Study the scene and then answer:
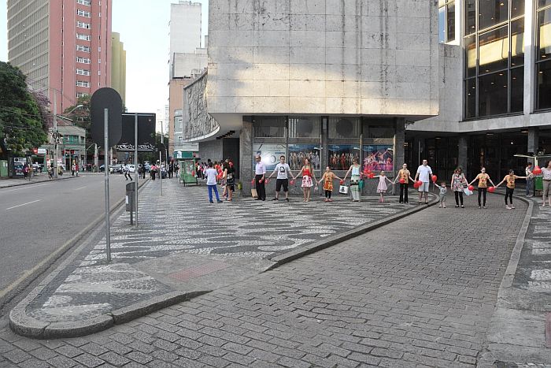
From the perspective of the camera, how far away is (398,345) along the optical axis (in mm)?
4035

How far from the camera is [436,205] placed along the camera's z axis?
1758cm

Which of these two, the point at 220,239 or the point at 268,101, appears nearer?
the point at 220,239

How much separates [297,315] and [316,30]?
55.3 feet

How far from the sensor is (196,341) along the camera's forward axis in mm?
4121

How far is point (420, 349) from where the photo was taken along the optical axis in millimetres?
3949

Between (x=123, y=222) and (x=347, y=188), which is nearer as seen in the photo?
(x=123, y=222)

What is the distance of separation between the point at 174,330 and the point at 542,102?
27241mm

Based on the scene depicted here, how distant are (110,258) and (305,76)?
14.1m

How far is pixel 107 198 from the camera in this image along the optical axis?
6.91 metres

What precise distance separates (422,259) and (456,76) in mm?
26785

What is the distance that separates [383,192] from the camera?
20.0 meters

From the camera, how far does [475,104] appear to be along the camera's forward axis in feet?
99.3

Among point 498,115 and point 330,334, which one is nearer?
point 330,334

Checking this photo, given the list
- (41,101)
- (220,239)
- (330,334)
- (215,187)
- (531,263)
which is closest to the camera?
(330,334)

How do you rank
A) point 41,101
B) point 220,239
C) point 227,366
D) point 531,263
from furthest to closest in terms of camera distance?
point 41,101
point 220,239
point 531,263
point 227,366

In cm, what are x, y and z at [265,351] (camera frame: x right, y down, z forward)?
(-8, 140, 390)

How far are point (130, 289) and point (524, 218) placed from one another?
458 inches

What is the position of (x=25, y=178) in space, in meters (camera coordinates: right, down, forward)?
(-24.66, -0.54, 46.16)

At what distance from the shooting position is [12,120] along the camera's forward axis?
4200 cm

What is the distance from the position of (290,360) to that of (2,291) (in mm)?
3955

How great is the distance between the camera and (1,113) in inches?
1624

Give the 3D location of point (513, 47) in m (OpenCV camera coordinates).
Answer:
(14.08, -8.05, 27.66)
